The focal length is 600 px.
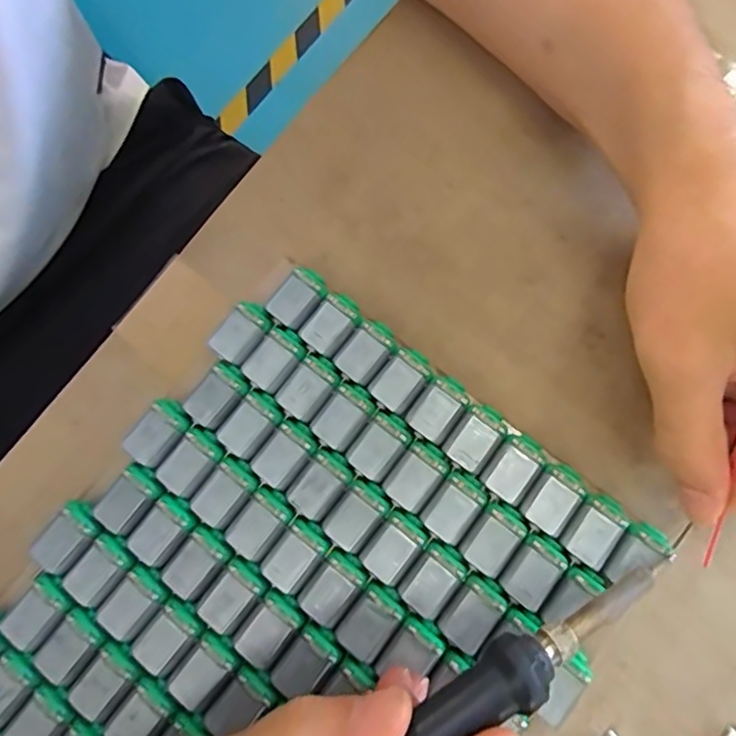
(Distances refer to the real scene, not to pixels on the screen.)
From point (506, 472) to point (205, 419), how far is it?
126mm

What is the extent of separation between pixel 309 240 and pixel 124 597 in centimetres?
16.8

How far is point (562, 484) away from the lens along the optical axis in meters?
0.24

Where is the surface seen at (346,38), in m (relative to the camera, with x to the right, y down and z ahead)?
(-0.043, -0.649, 1.138)

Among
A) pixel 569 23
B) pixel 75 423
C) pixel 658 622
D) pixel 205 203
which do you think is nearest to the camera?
pixel 569 23

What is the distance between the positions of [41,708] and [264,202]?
0.22 meters

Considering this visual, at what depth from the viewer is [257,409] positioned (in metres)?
0.26

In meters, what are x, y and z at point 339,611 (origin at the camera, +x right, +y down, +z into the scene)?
(-0.010, 0.093, 0.244)

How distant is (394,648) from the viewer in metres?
0.24

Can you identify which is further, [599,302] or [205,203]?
[205,203]

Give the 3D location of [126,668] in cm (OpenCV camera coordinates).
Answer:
(-9.2, 11.5, 25.0)

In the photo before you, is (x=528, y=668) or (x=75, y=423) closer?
(x=528, y=668)

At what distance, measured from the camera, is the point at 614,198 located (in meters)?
0.27

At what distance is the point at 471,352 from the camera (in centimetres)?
26.6

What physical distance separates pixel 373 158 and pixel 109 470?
18.6 centimetres

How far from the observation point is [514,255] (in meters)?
0.27

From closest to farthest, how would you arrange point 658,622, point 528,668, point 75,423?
point 528,668 < point 658,622 < point 75,423

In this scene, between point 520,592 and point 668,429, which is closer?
point 668,429

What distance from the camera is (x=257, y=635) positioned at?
0.816 feet

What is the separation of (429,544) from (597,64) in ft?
0.65

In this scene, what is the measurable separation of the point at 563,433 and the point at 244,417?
13.6 centimetres

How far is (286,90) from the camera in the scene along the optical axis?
112.7 cm

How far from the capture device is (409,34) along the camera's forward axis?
11.42 inches
